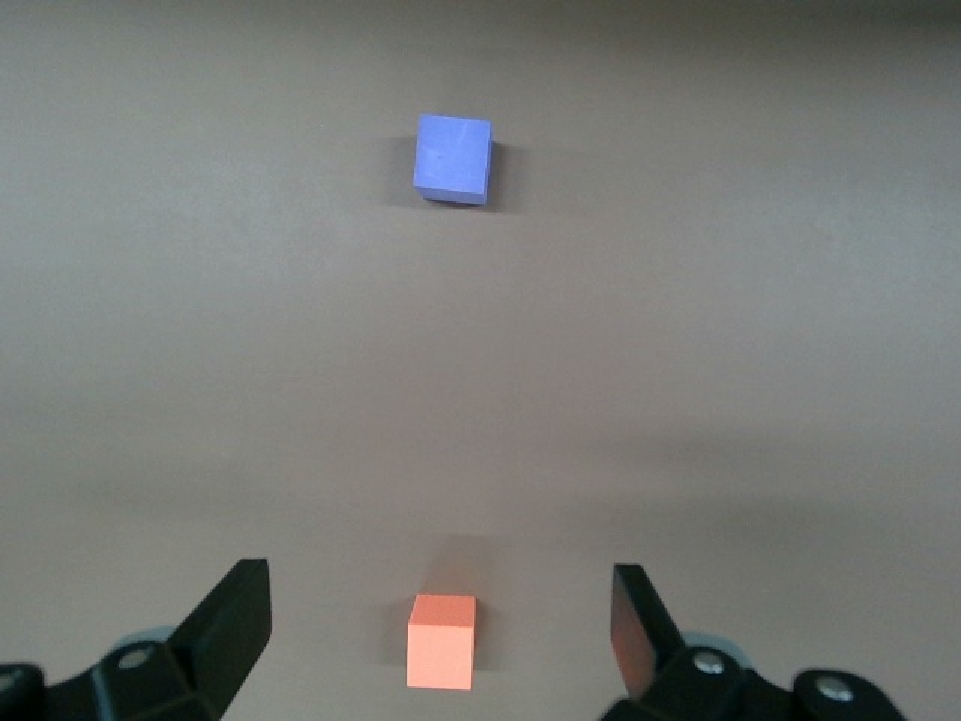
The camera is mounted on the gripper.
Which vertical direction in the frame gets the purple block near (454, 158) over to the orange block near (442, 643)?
down
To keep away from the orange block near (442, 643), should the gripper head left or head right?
right
